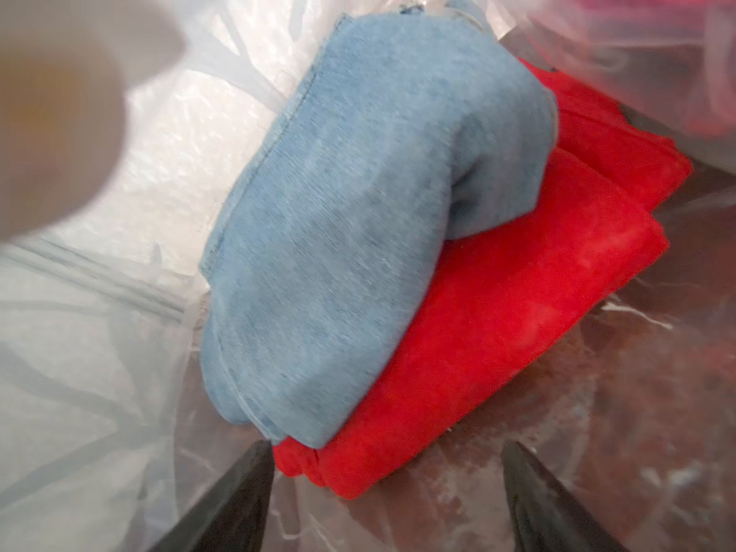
- Looking at this photo, what's the depth of the point at (641,187)?
[1] 6 cm [2] 12 cm [3] 50 cm [4] 24 cm
- [2] 12 cm
- Depth estimate for the point at (631,217), please.
[1] 11 cm [2] 6 cm
- [1] 11 cm
- How far does the camera sit from the point at (684,297)?
[1] 13 cm [2] 53 cm [3] 26 cm
- [1] 13 cm
- Tell me how far into the scene the point at (434,354) sits, measured from the camera.
[1] 15 cm [2] 31 cm [3] 136 cm [4] 65 cm
- [1] 15 cm
